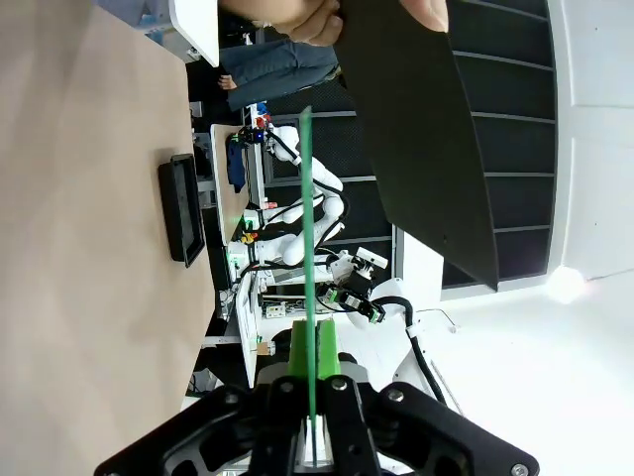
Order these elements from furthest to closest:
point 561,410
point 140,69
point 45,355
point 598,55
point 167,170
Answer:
point 598,55
point 561,410
point 167,170
point 140,69
point 45,355

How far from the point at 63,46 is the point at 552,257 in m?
6.925

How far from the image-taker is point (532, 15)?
406.0 centimetres

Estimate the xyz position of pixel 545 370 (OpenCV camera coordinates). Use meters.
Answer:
(2.733, 1.511, 3.481)

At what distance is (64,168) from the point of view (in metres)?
0.272

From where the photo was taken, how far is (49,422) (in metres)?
0.202

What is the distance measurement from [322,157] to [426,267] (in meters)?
2.179

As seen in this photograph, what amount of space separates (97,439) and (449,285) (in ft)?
18.798

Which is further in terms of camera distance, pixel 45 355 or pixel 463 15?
pixel 463 15

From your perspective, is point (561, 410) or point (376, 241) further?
point (376, 241)

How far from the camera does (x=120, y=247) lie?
390 millimetres

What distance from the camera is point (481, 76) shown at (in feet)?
14.373

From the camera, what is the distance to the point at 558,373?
3359 millimetres

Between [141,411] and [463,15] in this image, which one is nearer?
[141,411]

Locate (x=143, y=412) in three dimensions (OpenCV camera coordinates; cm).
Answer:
(-21.8, 21.3, 38.2)

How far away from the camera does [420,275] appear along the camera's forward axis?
5106mm

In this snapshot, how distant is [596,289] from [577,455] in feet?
10.587

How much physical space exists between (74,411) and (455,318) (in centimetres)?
519.5

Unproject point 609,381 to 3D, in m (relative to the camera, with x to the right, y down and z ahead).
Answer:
(3.448, 1.616, 2.959)

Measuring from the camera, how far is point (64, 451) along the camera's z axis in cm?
21.0

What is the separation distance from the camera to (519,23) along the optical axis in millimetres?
4106

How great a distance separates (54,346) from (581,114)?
6.207 metres

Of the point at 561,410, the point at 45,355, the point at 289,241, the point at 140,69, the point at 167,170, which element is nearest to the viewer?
the point at 45,355
